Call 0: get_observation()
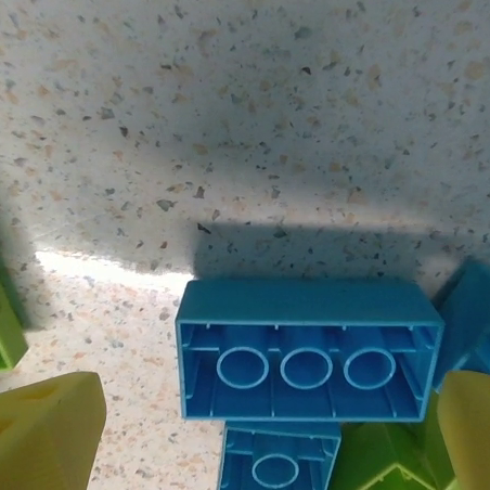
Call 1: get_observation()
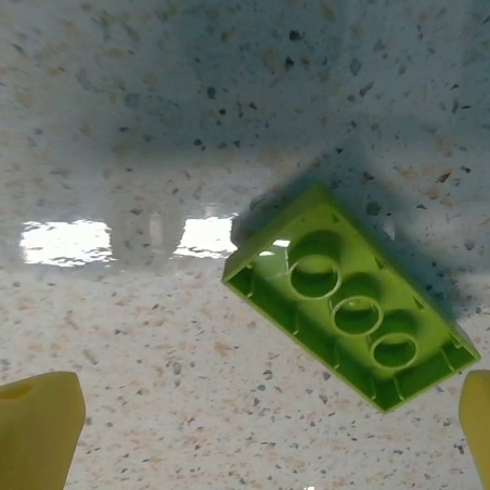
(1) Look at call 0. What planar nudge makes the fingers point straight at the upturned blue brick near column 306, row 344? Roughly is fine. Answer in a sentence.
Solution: Shift 1 cm right and 0 cm up.
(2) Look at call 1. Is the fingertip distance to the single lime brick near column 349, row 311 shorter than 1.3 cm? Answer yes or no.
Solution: no
